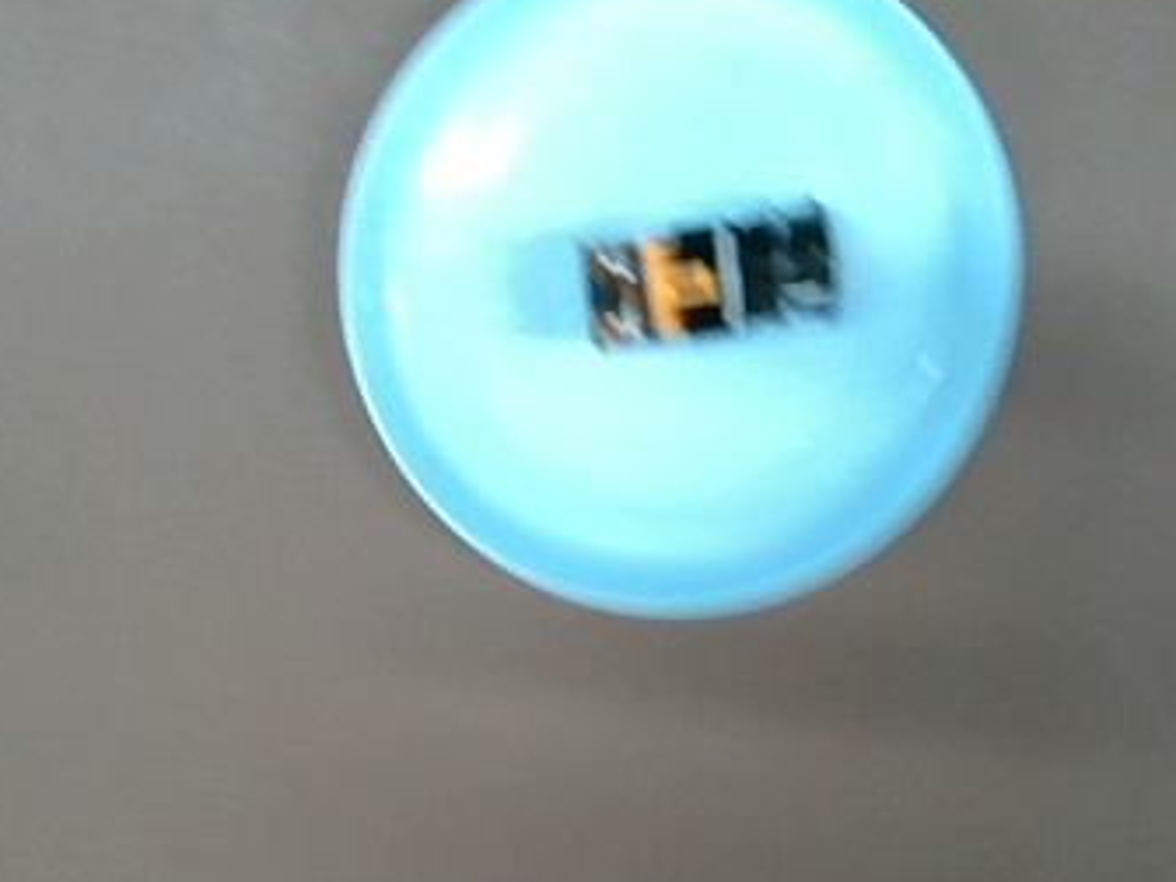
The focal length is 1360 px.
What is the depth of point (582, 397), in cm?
39.7
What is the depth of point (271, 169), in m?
0.384
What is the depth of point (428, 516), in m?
0.410
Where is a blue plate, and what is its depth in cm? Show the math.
Location: (663, 75)
Edge pixels: (341, 269), (1020, 269)
Span in pixels = 1020 − 341 = 679 px
True span ≈ 18.7 cm
Distance from the camera = focal length × true span / span in pixels = 1360 × 18.7 / 679 = 37.5 cm
